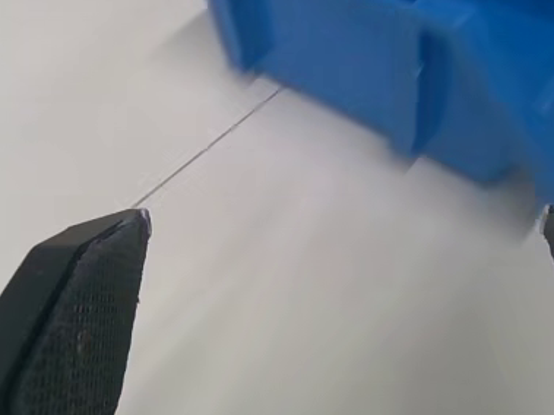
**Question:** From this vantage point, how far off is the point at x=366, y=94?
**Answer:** 9 in

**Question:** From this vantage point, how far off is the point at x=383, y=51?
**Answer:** 8 in

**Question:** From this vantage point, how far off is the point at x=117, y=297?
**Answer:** 3 in

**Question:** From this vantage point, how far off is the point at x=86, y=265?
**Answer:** 3 in

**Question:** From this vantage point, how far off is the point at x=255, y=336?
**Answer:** 8 in

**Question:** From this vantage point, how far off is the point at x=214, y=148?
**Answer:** 10 in

